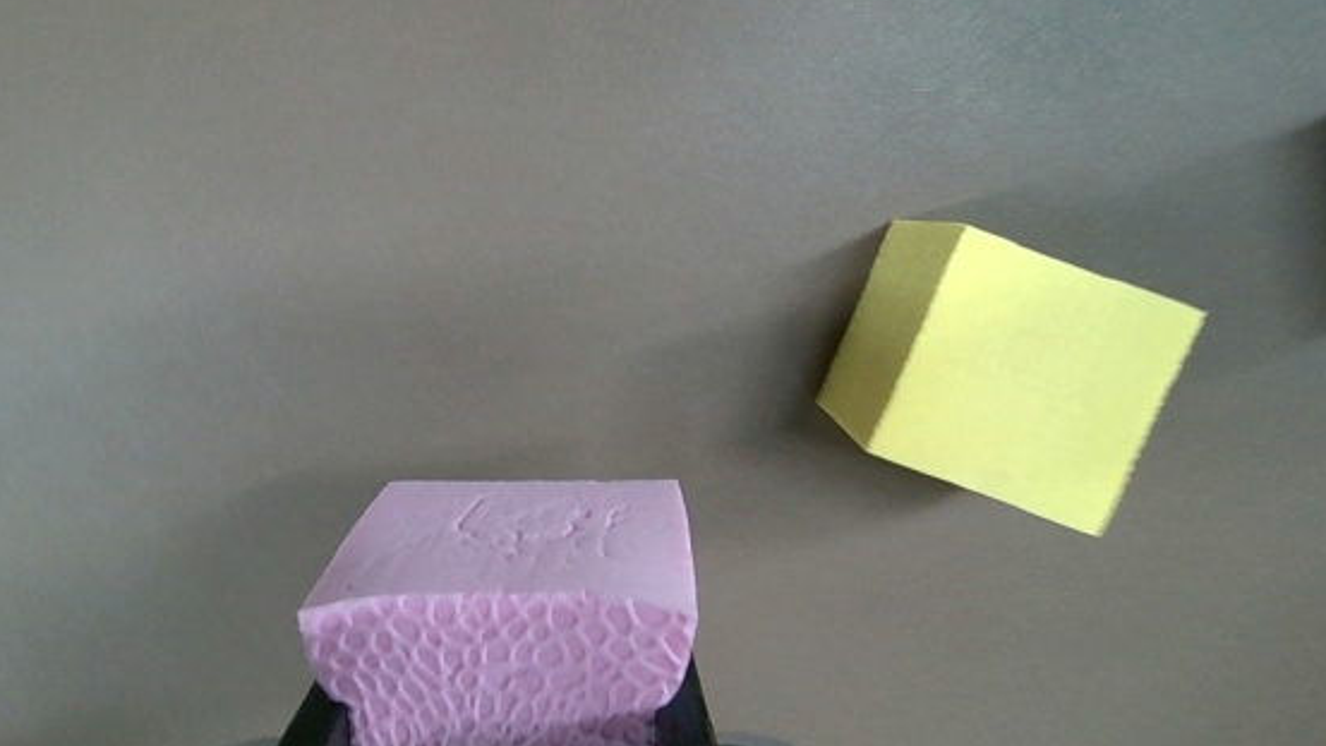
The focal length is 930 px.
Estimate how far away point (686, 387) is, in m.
0.287
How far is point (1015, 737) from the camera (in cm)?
30.0
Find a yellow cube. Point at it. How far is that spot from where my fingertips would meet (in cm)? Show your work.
Where the fingertips would meet: at (510, 687), depth ≈ 16.4 cm
Yellow cube: at (1005, 370), depth ≈ 22.4 cm
Ahead = object depth - fingertip depth = 22.4 - 16.4 = 6.0 cm
Right of the fingertips ≈ 11.6 cm
Down from the fingertips ≈ -5.5 cm
Straight-line distance = √(ahead² + right² + down²) = √(6.0² + 11.6² + (-5.5)²) = 14.2 cm
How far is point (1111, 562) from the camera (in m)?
0.290
